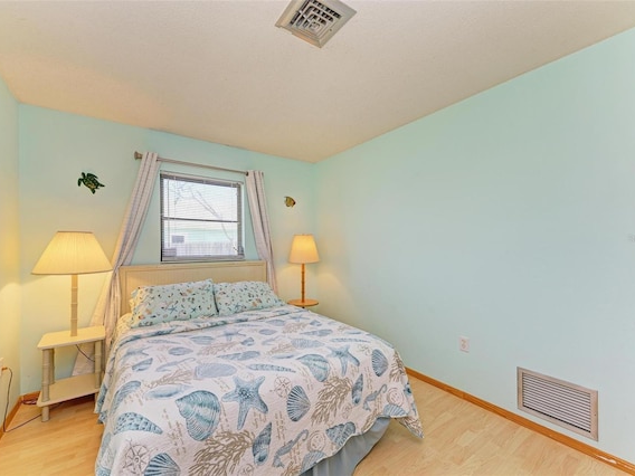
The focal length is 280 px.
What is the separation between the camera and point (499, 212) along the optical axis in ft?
7.13

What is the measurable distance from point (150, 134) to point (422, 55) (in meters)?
2.58

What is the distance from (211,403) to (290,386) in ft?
1.26

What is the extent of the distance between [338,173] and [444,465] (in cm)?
299

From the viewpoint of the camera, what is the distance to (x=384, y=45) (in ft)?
5.54

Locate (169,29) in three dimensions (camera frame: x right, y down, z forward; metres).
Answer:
(-0.81, -1.14, 1.52)

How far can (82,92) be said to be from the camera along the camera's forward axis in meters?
2.10

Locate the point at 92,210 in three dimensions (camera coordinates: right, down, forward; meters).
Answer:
(-2.08, -0.25, 2.53)

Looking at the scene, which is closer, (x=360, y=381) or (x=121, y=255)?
(x=360, y=381)

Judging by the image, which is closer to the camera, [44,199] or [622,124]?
[622,124]

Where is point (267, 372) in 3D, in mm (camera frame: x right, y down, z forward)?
(-264, 707, 1471)

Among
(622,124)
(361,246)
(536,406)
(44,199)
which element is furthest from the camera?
(361,246)

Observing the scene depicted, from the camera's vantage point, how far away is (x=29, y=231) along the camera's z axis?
2.27 m

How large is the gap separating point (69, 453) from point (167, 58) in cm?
252

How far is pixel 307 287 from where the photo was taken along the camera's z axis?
398 centimetres

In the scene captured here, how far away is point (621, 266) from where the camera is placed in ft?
5.50

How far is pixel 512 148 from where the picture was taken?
2.11 metres

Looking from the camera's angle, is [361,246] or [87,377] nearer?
[87,377]

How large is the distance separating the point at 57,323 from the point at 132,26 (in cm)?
241

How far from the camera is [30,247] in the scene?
2.27 m

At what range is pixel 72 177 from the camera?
245cm

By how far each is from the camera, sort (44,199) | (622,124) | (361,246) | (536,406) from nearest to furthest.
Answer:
(622,124) < (536,406) < (44,199) < (361,246)

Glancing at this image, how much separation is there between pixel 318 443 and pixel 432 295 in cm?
164
